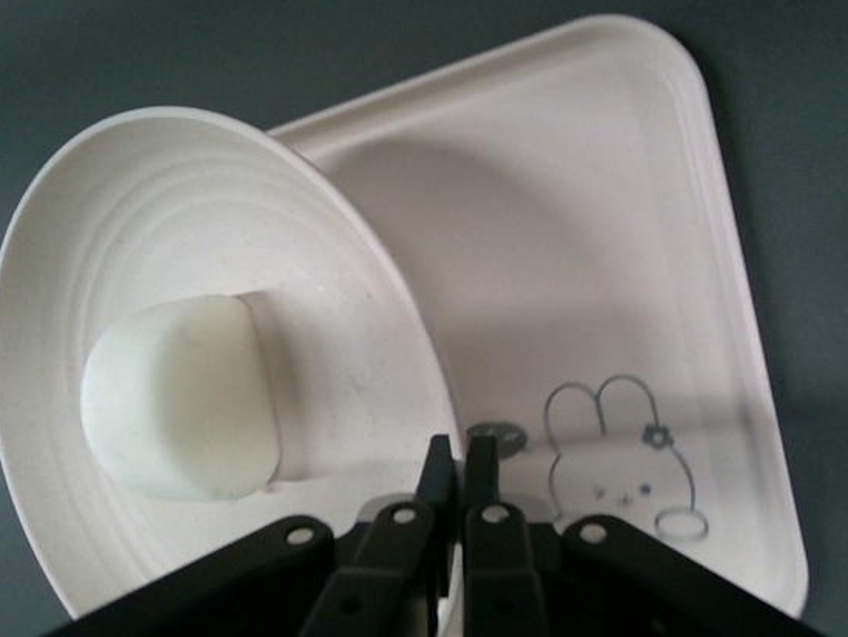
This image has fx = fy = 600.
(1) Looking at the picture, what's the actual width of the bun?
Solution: 56 millimetres
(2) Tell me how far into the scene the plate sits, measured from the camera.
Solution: 175 millimetres
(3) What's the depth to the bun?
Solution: 183 millimetres
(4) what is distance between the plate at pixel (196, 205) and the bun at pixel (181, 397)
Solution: 59 millimetres
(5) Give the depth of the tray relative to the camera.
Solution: 211 millimetres
